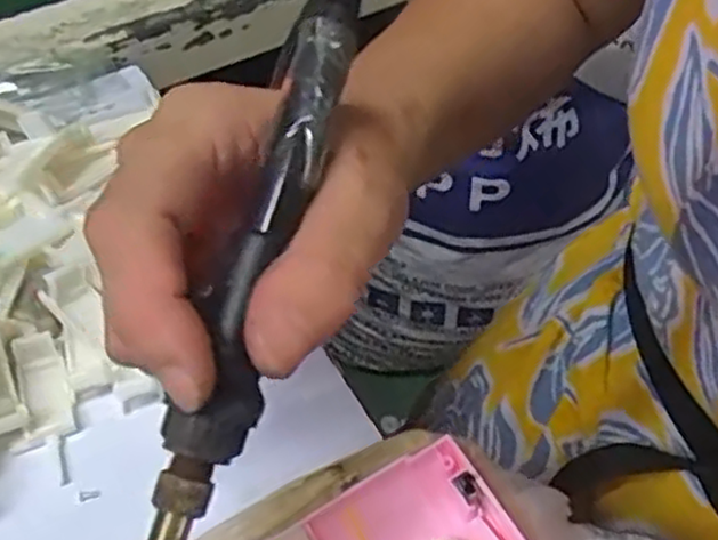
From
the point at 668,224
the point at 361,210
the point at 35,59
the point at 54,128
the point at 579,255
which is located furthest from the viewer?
the point at 579,255

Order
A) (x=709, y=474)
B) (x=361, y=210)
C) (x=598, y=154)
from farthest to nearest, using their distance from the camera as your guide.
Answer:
(x=598, y=154), (x=709, y=474), (x=361, y=210)

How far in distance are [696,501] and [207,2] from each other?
36.1 cm

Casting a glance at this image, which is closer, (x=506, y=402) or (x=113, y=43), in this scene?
(x=506, y=402)

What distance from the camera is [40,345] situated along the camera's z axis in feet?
1.092

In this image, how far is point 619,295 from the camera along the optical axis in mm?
404

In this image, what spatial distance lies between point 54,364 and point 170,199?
183 mm

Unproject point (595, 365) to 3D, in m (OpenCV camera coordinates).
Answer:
(0.113, 0.046, 0.382)

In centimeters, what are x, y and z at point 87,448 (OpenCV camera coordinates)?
(-10.3, 6.7, 31.8)

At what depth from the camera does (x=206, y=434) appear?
18.5cm

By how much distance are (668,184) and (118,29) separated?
0.322 meters

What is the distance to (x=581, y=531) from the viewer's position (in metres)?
0.269

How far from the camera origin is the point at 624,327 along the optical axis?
15.50 inches

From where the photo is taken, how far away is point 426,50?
0.986 ft

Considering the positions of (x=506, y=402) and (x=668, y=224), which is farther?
(x=506, y=402)

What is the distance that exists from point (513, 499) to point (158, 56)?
0.319 m

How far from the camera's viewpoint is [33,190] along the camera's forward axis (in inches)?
14.05

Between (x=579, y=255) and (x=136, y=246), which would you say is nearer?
(x=136, y=246)

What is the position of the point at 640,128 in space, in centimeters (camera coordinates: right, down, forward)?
(9.2, -4.6, 25.7)

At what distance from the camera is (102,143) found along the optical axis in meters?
0.401

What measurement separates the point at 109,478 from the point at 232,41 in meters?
0.276

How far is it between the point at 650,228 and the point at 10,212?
28.3 centimetres

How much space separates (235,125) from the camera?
203 mm
